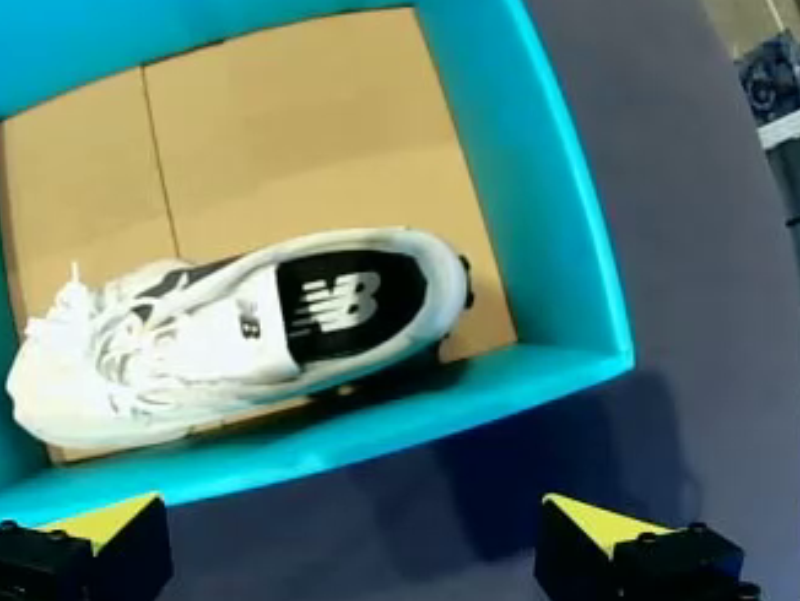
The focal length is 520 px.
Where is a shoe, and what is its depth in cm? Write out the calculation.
Position in the image: (177, 349)
Edges: (227, 260), (249, 408)
Size in pixels = sqrt((249 - 227)^2 + (408 - 260)^2) = 150 px
Physical size ≈ 7.2 cm
Depth = focal length * physical size / size in pixels = 520 * 7.2 / 150 = 25.0 cm
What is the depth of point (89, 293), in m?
0.27
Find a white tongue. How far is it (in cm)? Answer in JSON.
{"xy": [231, 339], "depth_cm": 23.6}
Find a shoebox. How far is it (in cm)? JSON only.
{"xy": [170, 13], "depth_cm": 29.0}
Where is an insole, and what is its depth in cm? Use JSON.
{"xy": [352, 300], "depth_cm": 28.9}
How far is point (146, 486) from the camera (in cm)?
21.8
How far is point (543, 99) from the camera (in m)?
0.21
